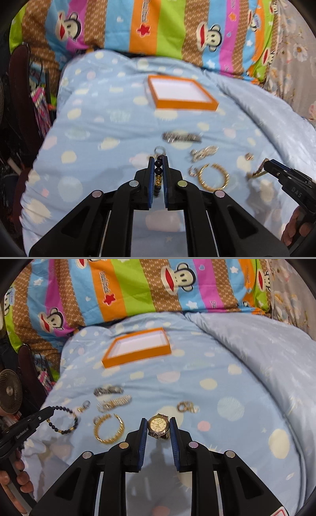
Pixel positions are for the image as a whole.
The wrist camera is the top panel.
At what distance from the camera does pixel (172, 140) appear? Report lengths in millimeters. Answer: approx. 249 mm
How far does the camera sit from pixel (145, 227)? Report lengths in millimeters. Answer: approx. 122 mm
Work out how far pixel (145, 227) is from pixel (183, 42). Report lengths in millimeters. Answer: approx. 725 mm
